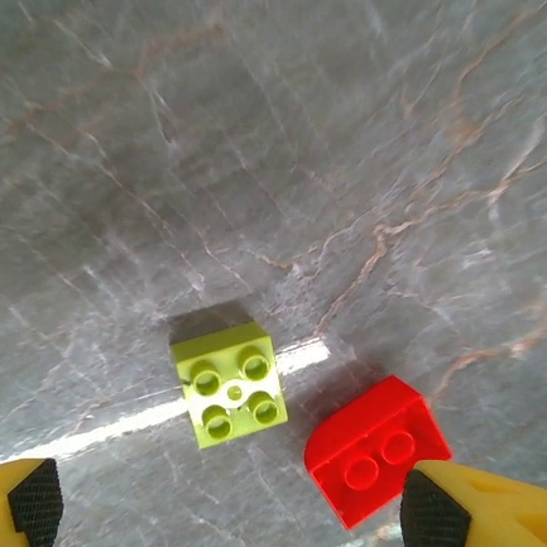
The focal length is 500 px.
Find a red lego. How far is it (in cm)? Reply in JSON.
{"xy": [361, 452], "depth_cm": 17.5}
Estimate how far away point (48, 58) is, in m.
0.144
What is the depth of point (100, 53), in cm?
14.7
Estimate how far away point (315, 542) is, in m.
0.205
